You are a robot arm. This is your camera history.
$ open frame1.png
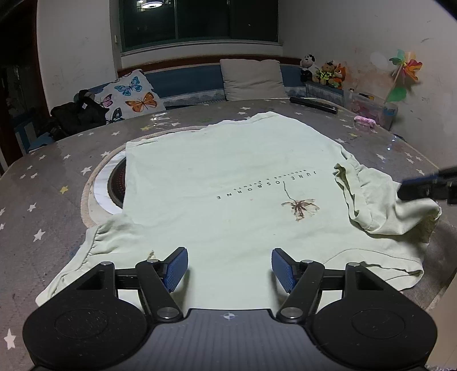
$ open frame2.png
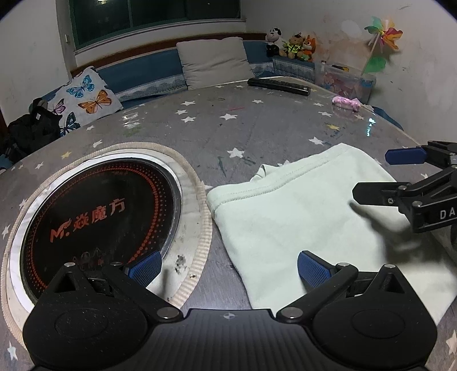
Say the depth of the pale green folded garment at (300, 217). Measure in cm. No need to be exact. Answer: 17
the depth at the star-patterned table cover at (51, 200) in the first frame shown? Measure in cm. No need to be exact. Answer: 27
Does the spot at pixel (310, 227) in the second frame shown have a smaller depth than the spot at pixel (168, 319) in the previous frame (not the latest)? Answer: no
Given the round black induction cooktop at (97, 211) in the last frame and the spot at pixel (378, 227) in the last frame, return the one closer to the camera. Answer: spot at pixel (378, 227) in the last frame
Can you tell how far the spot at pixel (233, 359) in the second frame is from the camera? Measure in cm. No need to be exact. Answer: 4
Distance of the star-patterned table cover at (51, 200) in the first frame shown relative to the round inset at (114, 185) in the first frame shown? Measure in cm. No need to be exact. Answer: 13
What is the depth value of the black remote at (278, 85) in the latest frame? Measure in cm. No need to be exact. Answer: 47
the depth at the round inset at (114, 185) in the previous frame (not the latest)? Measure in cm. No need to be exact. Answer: 29
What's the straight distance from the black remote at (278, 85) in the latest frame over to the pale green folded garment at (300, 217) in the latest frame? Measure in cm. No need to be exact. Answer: 43
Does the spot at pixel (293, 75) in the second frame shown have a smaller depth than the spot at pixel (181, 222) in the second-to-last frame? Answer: no
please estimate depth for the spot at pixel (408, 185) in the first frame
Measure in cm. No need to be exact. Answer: 15
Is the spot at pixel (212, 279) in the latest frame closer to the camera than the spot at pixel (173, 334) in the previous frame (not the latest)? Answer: no
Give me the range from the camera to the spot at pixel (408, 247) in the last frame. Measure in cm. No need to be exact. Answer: 13
